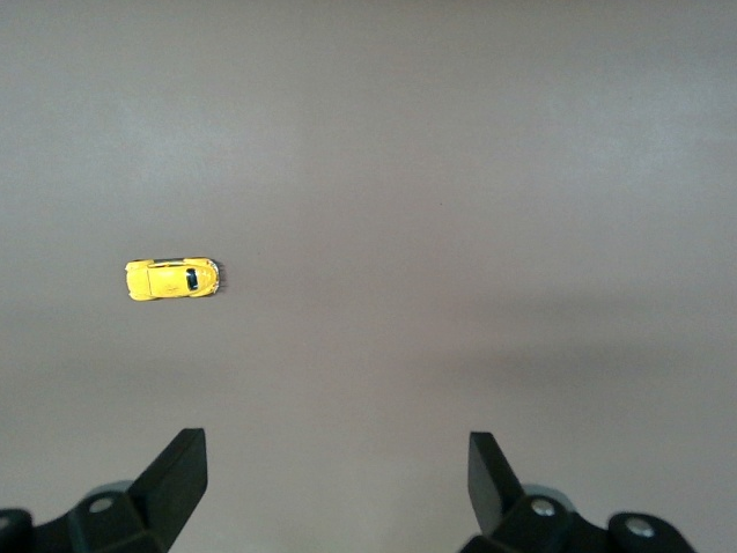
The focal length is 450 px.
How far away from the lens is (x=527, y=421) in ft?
1.86

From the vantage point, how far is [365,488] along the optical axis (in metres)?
0.58

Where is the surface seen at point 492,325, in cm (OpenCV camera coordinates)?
(15.2, 6.0, 54.8)

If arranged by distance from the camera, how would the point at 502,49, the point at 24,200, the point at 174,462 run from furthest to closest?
the point at 24,200 → the point at 502,49 → the point at 174,462

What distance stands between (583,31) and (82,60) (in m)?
0.56

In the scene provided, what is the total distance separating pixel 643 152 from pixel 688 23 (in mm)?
141

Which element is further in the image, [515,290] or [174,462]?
[515,290]

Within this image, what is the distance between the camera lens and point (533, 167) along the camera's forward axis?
0.52m

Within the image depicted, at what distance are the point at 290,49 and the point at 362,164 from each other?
0.492 ft

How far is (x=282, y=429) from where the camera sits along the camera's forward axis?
0.57m

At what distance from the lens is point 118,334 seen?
0.56 meters

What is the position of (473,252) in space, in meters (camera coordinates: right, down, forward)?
(0.126, -0.028, 0.534)

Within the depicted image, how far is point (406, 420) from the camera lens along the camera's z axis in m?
0.57

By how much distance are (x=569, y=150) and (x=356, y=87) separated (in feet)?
0.84

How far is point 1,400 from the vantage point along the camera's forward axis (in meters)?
0.57

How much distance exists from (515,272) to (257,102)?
1.183 ft

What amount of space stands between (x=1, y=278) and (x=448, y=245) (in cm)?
54.6

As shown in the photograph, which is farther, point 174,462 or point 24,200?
point 24,200

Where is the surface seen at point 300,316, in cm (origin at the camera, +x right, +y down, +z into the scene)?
(-8.3, 4.9, 54.9)

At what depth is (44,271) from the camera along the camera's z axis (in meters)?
0.54

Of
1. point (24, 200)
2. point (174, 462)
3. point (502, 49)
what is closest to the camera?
point (174, 462)

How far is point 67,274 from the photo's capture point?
545mm

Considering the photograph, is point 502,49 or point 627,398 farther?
point 627,398
